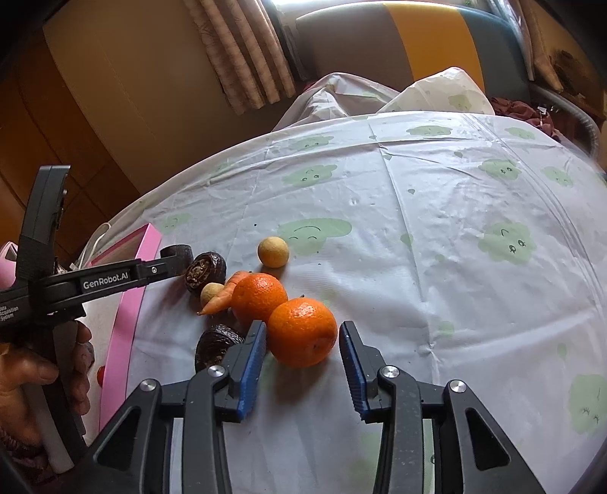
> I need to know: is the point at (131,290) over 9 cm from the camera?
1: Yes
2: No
1: Yes
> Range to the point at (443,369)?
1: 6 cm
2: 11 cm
2: 11 cm
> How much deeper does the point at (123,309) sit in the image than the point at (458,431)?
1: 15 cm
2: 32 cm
1: 15 cm
